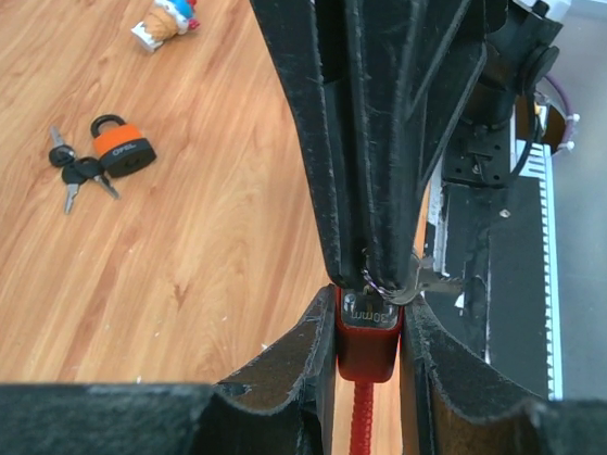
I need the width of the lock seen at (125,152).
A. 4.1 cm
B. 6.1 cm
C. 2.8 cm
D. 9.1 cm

A

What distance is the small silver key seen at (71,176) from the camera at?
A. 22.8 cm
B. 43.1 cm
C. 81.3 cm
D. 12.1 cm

B

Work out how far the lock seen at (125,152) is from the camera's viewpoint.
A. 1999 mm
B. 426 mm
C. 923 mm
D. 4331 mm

B

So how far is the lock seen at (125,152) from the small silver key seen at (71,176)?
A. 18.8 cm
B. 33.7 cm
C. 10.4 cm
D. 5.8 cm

D

